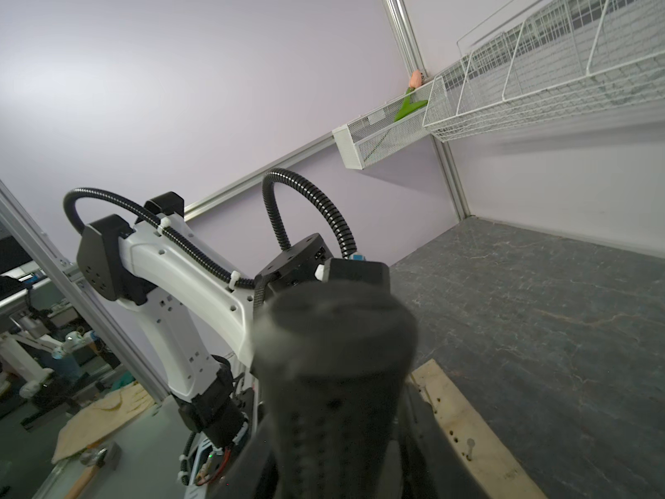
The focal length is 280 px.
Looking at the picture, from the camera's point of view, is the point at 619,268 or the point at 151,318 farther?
the point at 619,268

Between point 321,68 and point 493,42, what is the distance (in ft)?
1.34

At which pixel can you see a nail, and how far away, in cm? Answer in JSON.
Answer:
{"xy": [470, 446], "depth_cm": 29.8}

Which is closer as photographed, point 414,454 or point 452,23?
point 414,454

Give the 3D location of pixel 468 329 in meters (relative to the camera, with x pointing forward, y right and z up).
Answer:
(0.480, 0.240, -0.131)

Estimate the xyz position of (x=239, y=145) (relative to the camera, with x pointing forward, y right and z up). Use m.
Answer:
(0.708, -0.230, 0.243)

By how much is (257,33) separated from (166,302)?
0.62m

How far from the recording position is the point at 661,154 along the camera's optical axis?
38.9 cm

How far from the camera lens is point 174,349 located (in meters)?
0.41

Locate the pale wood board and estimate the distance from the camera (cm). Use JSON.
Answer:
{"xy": [460, 415], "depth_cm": 32.9}

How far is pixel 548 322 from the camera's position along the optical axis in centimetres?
41.5

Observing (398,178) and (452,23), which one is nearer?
(452,23)

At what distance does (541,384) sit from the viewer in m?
0.35

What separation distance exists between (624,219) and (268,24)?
846mm

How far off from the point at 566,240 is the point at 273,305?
0.69m

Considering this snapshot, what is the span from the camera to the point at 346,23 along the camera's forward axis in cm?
71.5

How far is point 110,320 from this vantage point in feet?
2.33

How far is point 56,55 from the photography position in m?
0.60

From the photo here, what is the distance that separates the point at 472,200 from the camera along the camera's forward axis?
84.9 cm
